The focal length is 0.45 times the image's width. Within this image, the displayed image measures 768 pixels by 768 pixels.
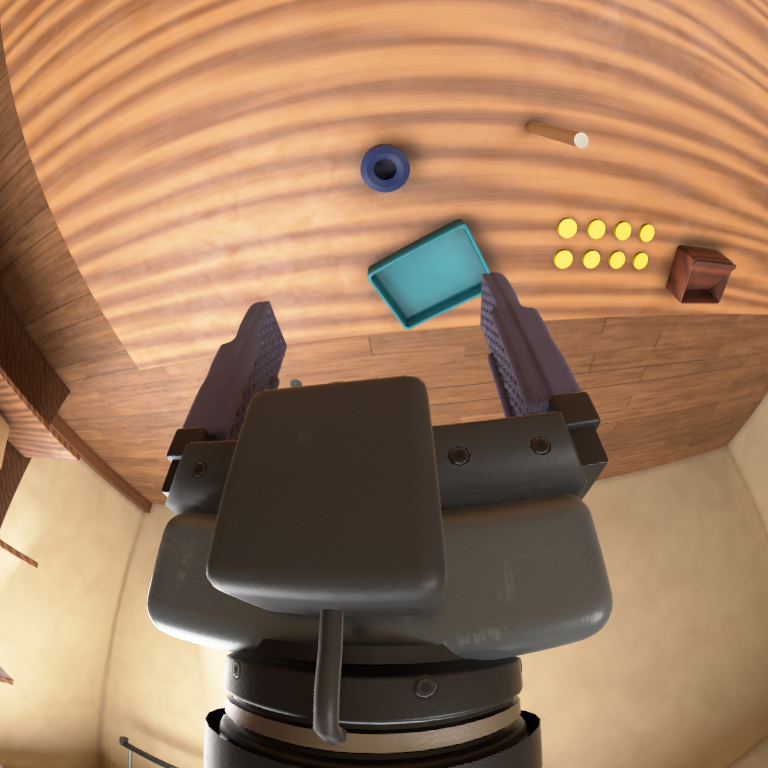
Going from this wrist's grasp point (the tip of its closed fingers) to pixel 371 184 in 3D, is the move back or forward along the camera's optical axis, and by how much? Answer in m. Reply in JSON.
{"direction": "forward", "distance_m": 0.195}

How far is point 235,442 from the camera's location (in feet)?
0.261

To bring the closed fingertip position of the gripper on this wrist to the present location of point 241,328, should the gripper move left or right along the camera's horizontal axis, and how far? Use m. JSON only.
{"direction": "left", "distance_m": 0.056}

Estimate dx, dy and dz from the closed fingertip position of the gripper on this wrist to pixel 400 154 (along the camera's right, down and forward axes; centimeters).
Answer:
(2.1, -21.9, 17.1)

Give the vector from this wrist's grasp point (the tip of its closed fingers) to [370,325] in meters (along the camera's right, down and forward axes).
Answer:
(-0.018, -0.058, 0.385)

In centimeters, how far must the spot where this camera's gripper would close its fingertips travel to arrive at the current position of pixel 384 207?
31.5

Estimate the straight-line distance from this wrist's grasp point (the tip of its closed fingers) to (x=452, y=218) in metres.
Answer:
0.331

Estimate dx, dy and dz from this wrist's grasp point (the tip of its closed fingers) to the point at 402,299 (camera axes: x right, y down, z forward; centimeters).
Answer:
(3.0, -9.1, 34.6)

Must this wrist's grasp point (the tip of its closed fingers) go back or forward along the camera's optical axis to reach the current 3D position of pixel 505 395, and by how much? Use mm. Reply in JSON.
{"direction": "back", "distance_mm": 34}

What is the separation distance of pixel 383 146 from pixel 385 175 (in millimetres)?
51

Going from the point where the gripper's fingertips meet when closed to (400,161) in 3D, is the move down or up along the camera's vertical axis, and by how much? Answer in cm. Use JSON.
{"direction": "up", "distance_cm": 21.1}

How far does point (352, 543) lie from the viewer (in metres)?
0.038

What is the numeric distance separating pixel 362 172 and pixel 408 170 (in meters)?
0.052

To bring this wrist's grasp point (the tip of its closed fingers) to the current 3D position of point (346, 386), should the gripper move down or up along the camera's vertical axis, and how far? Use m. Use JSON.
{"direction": "down", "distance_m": 0.034}

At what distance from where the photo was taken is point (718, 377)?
5.597 feet

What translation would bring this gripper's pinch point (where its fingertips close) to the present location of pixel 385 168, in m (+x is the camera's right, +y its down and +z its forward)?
(0.005, -0.227, 0.211)

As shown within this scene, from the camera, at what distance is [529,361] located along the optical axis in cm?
9.9

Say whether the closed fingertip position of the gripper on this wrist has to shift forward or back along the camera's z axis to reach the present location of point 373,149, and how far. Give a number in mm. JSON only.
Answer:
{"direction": "forward", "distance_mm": 168}

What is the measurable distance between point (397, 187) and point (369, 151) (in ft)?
0.176

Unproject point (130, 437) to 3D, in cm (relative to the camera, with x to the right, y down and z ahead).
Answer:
(-192.4, 40.6, 213.4)
